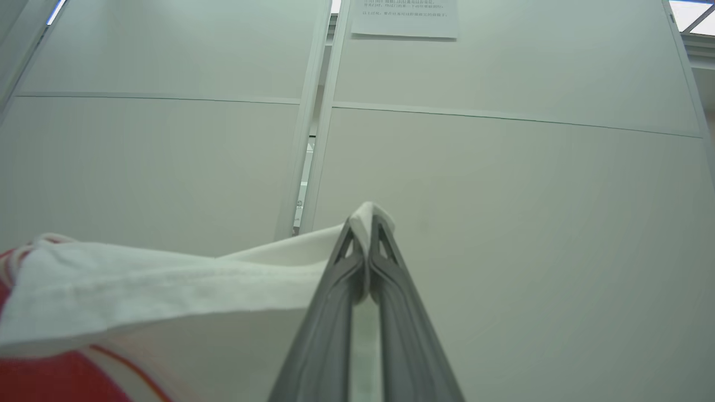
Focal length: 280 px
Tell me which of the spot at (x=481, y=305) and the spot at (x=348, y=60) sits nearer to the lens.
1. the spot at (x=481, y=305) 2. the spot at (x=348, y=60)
1

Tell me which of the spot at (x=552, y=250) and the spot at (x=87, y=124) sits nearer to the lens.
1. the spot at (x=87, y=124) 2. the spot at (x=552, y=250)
2

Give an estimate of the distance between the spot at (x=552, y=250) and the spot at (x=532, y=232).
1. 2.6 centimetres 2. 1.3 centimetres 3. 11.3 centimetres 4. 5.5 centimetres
4

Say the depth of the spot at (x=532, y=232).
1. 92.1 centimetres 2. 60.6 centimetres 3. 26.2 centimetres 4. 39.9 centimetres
2

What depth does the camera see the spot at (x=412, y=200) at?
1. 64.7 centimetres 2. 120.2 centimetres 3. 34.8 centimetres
1

